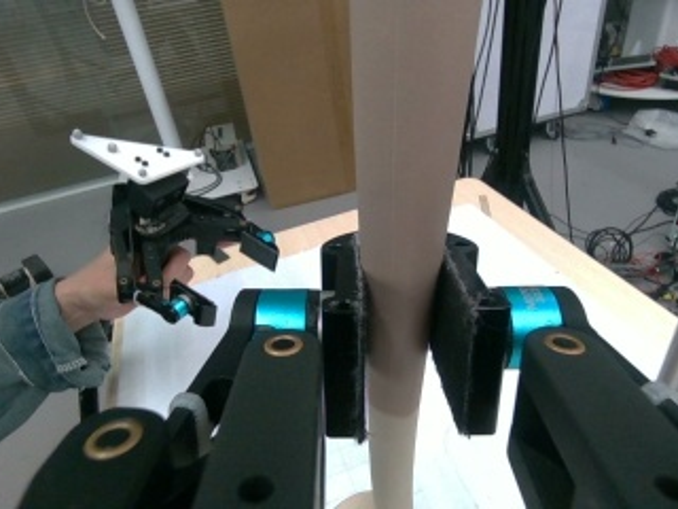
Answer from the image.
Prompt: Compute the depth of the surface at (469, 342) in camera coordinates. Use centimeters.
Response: 7.7

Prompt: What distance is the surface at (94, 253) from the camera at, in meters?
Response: 1.955

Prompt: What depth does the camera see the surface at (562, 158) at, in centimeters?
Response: 218.5

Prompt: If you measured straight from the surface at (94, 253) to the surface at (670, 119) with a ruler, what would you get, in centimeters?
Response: 284.2

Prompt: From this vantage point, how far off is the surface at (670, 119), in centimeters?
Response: 231.4

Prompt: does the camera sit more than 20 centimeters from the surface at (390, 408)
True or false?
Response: false

